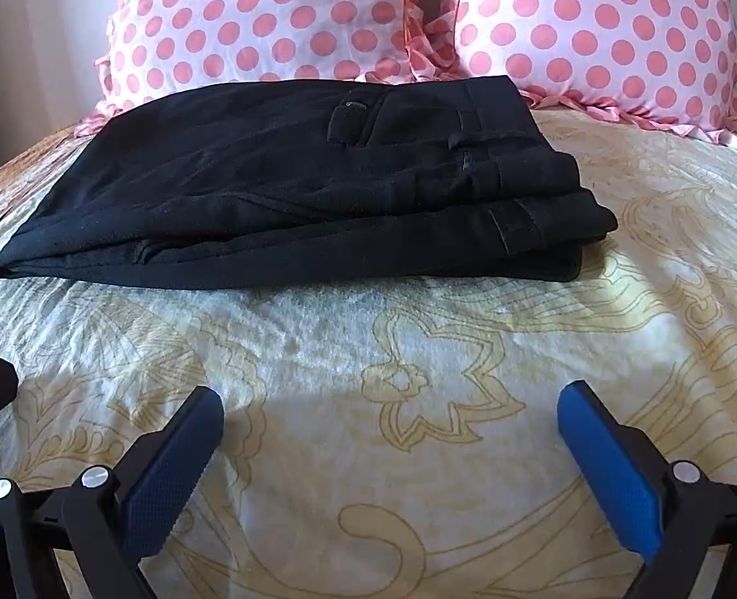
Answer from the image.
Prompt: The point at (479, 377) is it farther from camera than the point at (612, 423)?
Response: yes

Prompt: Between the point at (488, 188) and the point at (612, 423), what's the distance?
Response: approx. 9.4 centimetres

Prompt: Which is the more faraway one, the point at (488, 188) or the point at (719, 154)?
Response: the point at (719, 154)

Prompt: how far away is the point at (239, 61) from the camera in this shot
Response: approx. 38.2 centimetres

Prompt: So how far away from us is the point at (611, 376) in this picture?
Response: approx. 11.5 centimetres

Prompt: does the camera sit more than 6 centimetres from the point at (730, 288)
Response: yes

